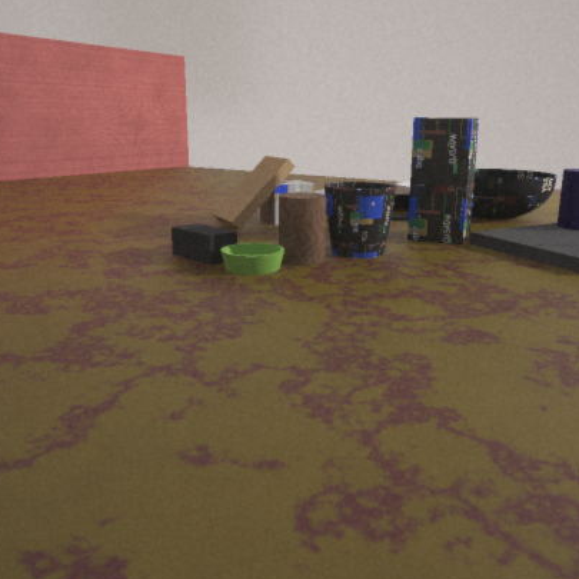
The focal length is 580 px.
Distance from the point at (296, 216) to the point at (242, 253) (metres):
0.058
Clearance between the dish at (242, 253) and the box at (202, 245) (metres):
0.005
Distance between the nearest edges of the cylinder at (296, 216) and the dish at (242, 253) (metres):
0.004
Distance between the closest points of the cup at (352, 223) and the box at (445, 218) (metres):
0.048
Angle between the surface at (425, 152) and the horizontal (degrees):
90
